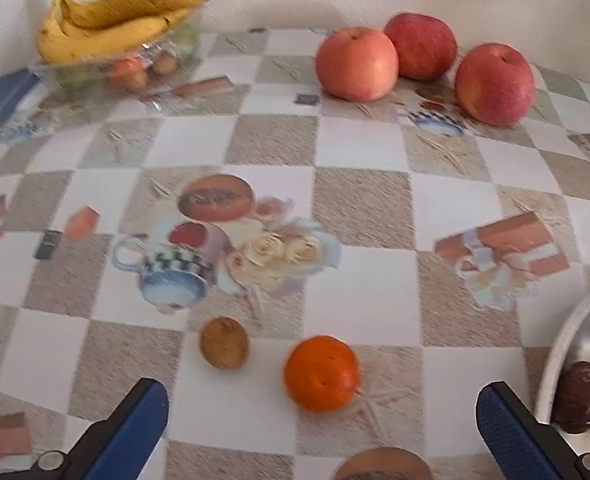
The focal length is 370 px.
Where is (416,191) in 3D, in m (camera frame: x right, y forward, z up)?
(0.083, 0.246, 0.034)

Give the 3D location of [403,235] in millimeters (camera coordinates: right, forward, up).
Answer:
(69, 230, 3)

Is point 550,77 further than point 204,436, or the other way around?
point 550,77

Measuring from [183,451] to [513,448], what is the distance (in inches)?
6.11

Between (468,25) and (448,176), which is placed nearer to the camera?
(448,176)

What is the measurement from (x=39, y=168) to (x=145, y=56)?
0.474ft

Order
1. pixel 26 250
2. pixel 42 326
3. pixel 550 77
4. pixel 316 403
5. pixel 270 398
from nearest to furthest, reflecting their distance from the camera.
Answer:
pixel 316 403 < pixel 270 398 < pixel 42 326 < pixel 26 250 < pixel 550 77

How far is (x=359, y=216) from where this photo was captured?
23.9cm

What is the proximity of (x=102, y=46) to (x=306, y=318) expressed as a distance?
326 mm

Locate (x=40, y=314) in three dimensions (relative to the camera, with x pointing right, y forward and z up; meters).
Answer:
(-0.175, 0.207, -0.046)

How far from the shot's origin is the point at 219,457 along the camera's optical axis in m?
0.16

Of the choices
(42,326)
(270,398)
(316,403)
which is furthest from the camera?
(42,326)

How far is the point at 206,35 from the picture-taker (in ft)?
1.35

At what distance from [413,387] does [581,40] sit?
0.50 m

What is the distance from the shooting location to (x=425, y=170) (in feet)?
0.84

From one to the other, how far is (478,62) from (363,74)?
0.10m

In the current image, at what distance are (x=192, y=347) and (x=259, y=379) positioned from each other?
4.2cm

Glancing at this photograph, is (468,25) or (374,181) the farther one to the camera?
(468,25)

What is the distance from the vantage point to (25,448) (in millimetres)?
154

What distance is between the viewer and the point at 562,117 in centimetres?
32.5

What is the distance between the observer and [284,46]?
0.38 m

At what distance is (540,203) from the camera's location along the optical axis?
23.9cm

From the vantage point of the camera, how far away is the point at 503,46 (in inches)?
10.66
